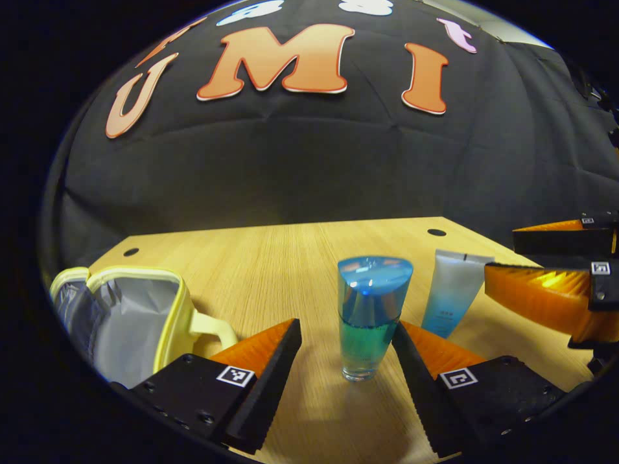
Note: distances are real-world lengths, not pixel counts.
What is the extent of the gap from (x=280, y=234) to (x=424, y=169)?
1.527 feet

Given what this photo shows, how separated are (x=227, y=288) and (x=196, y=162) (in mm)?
389

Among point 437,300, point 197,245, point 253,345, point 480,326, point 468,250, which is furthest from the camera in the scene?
point 197,245

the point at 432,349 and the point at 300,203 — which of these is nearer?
the point at 432,349

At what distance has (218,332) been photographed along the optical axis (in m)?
0.186

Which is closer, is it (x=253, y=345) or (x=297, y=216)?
(x=253, y=345)

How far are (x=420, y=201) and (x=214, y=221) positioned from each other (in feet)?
2.081

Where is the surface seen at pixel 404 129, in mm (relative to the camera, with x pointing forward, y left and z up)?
(468, -247, 328)

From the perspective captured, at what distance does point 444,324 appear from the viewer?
142 mm

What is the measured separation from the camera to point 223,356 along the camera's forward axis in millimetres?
84

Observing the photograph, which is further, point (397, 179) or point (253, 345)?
point (397, 179)

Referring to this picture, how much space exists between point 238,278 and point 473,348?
379 millimetres

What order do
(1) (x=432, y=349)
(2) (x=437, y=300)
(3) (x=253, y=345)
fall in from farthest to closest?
(2) (x=437, y=300) → (3) (x=253, y=345) → (1) (x=432, y=349)

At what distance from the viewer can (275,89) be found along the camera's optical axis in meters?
0.398

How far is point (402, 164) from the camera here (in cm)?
51.7

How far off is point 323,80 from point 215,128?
301mm

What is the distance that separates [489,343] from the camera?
14.2 centimetres

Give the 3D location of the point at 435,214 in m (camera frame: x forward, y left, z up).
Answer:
(0.598, -0.416, 0.071)

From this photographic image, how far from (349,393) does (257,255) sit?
350 mm

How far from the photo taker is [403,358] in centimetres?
9.3

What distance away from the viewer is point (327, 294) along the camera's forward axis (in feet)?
0.970

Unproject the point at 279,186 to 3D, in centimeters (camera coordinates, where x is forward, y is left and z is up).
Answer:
(53.7, 8.2, 13.6)

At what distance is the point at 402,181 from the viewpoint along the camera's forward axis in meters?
0.540
